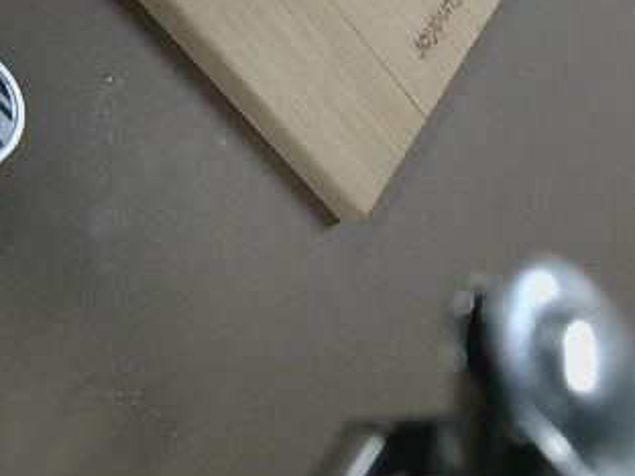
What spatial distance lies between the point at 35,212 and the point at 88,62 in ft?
0.198

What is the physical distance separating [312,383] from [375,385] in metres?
0.036

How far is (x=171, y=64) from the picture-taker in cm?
37.3

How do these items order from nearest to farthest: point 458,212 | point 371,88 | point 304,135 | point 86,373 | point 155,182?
point 86,373 < point 155,182 < point 304,135 < point 371,88 < point 458,212

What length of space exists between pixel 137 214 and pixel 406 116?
0.451 feet

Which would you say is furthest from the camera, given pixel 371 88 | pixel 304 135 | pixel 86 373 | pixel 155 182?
pixel 371 88

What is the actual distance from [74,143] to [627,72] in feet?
1.227

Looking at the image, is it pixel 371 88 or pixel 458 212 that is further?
pixel 458 212

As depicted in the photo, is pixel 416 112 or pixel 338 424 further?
pixel 416 112

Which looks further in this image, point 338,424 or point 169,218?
point 338,424

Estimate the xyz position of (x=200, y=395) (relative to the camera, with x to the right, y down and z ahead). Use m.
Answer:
(-0.045, 0.061, 0.365)

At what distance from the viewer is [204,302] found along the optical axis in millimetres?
371

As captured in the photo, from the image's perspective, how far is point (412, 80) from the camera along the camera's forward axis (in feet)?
1.419

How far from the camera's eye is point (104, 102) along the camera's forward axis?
13.91 inches

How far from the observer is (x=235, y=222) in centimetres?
38.4

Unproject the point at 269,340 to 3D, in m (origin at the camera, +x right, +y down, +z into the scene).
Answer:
(-0.019, 0.042, 0.388)

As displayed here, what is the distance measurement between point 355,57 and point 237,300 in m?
0.119

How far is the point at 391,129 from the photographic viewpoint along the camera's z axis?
16.62 inches

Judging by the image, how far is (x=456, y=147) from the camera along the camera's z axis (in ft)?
1.553

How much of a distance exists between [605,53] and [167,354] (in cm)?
34.8

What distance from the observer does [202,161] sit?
1.237 feet

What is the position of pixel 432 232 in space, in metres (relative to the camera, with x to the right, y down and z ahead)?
(0.056, -0.002, 0.455)

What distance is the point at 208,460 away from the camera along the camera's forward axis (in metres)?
0.364
